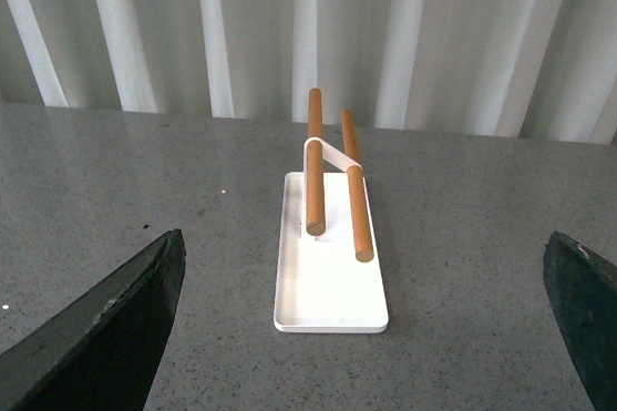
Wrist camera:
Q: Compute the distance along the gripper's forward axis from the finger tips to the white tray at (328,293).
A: 23.5cm
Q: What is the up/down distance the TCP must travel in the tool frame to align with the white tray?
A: down: 26.8cm
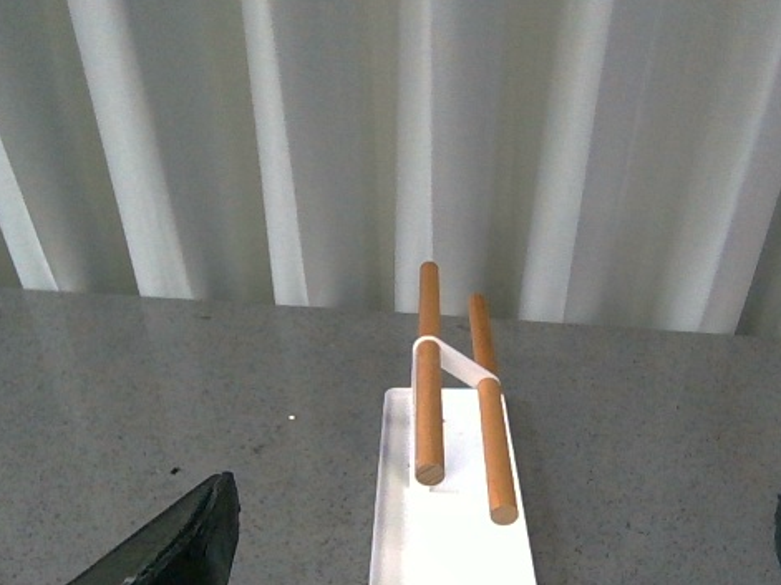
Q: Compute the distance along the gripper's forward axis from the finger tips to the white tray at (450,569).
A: 23.3cm
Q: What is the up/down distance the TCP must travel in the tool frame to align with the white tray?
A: down: 26.7cm
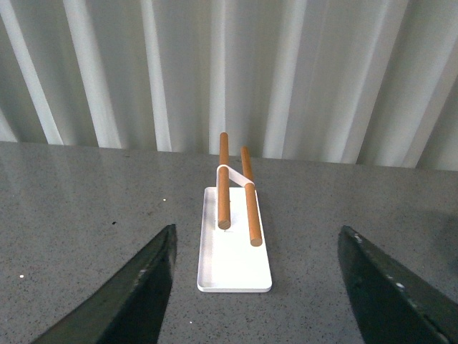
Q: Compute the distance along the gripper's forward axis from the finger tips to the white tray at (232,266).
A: 23.0cm
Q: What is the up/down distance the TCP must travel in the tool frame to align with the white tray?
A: down: 26.7cm
